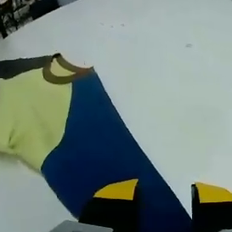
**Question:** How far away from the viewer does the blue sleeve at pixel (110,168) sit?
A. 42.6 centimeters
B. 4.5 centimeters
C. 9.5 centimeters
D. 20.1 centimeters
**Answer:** D

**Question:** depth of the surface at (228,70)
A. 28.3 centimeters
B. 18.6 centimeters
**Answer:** A

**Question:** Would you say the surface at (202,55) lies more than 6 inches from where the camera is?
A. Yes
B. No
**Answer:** A

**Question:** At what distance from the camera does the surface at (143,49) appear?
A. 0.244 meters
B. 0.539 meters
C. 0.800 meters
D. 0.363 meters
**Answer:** D

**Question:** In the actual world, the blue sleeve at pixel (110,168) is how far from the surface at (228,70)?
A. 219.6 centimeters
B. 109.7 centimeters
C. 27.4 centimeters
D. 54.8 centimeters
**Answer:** C

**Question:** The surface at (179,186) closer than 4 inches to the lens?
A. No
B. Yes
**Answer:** A

